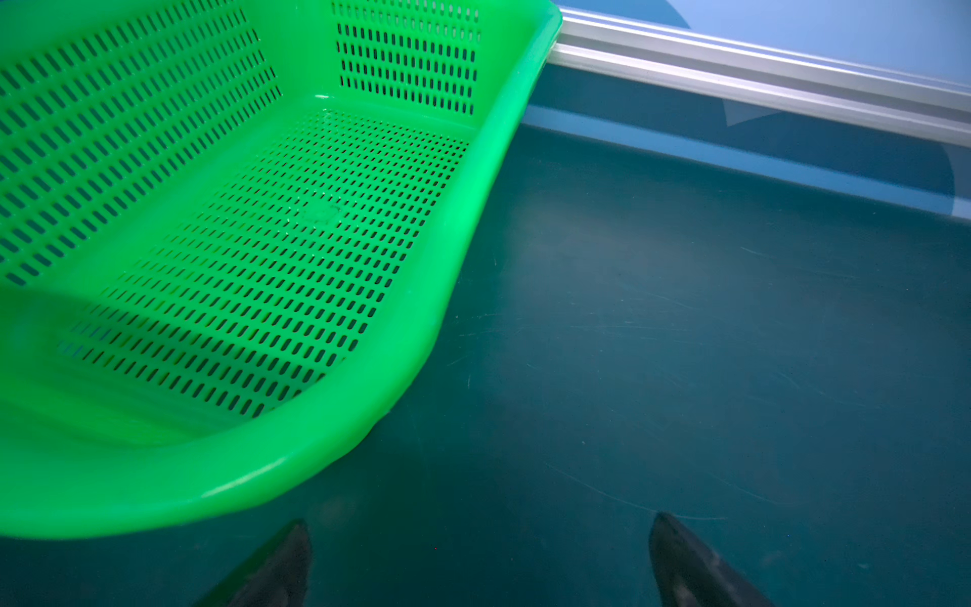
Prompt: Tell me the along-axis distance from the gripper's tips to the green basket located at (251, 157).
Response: 9.6 inches

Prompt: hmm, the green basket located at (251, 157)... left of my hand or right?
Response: left

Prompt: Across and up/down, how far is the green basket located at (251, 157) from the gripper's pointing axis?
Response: left: 7.5 inches, up: 2.8 inches

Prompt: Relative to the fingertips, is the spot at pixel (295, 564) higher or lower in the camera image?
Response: lower

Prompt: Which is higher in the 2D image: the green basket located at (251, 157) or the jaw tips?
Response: the green basket located at (251, 157)

